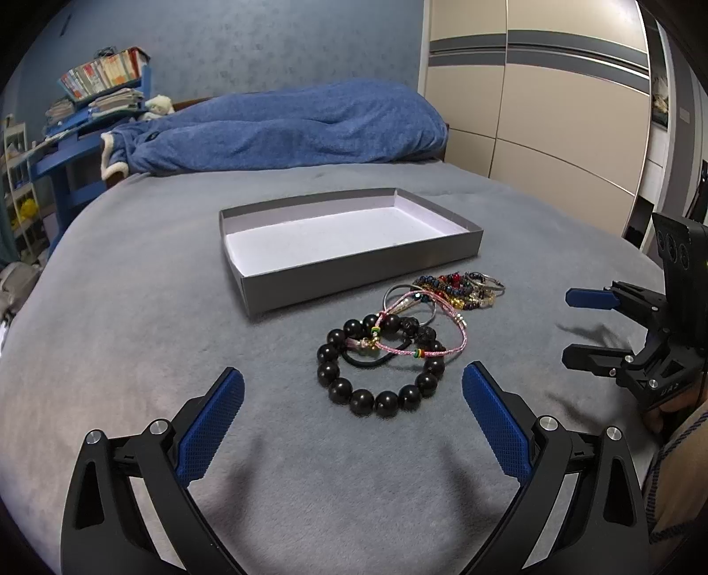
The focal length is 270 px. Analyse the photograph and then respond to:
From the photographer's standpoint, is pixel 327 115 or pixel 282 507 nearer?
pixel 282 507

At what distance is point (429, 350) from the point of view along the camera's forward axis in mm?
184

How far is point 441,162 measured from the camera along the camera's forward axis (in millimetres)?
1033

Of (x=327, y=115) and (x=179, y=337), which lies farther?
(x=327, y=115)

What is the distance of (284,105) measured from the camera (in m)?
0.92

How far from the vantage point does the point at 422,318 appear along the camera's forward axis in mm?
224

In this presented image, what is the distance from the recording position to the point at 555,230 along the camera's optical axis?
1.566 feet

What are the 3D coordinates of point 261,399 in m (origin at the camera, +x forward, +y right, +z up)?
(0.151, -0.057, -0.066)

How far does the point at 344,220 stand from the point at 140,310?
29.3 cm

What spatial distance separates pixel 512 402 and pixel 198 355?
7.64 inches

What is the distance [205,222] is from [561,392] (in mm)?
496

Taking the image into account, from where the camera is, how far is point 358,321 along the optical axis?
0.645 ft

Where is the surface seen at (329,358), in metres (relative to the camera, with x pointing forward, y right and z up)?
(0.175, -0.016, -0.043)

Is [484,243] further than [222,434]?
Yes

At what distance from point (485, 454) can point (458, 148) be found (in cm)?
191.4

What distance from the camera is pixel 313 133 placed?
2.892 feet

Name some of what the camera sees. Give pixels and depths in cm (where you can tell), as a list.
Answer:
- shallow grey box [275,290]: 20.5 cm
- pink cord bracelet [460,342]
- black bead bracelet [382,404]
- blue blanket [283,128]: 83.2 cm

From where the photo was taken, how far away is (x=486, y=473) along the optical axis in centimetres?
11.3
